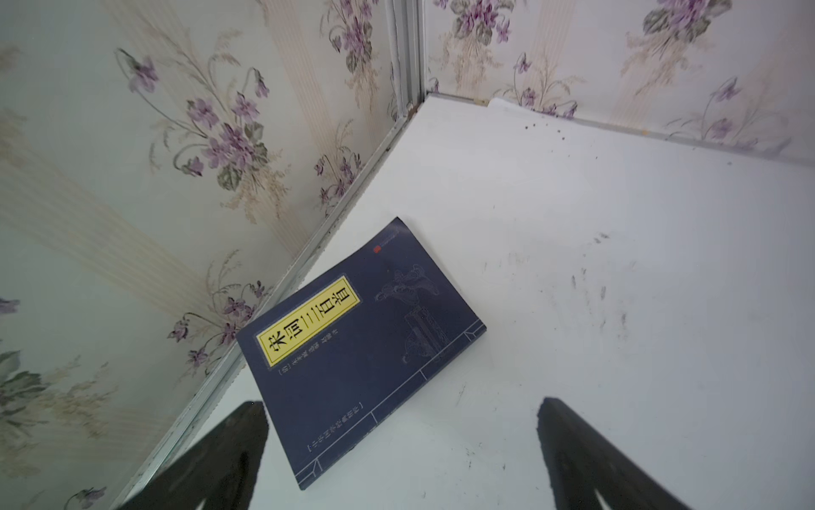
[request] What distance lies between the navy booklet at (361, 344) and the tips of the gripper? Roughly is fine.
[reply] Around 16 cm
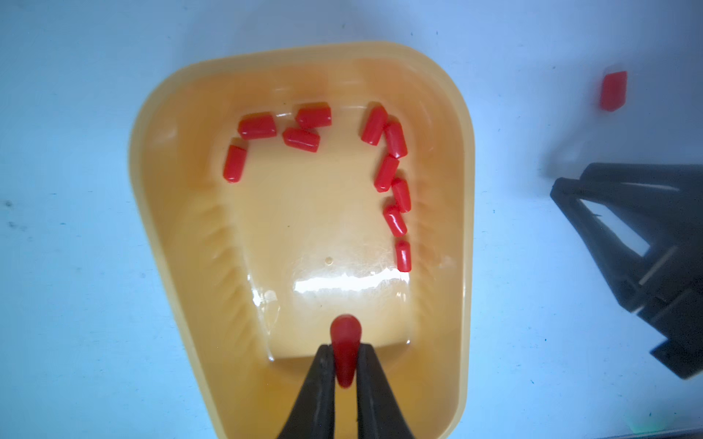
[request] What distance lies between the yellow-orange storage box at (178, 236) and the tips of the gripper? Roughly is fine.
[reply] Around 11 cm
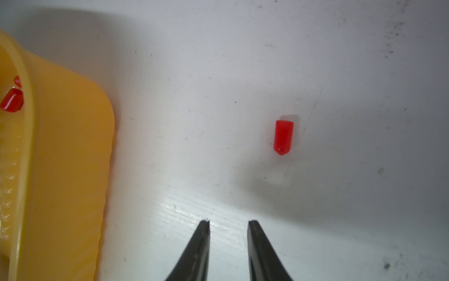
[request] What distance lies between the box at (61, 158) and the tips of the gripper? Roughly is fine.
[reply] Around 11 cm
